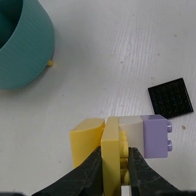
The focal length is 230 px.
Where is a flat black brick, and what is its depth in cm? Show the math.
Location: (171, 97)
Edges: (152, 105), (187, 94)
Apparent size = √((187 - 152)² + (105 - 94)²) = 37 px
Real size ≈ 4.7 cm
Distance from the camera = focal length · real size / apparent size = 230 · 4.7 / 37 = 29.2 cm
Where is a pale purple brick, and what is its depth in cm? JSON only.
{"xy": [157, 136], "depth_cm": 18.1}
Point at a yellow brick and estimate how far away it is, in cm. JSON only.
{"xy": [112, 153], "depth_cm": 11.7}
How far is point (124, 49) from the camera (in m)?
0.328
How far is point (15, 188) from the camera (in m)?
0.324
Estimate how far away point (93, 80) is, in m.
0.330
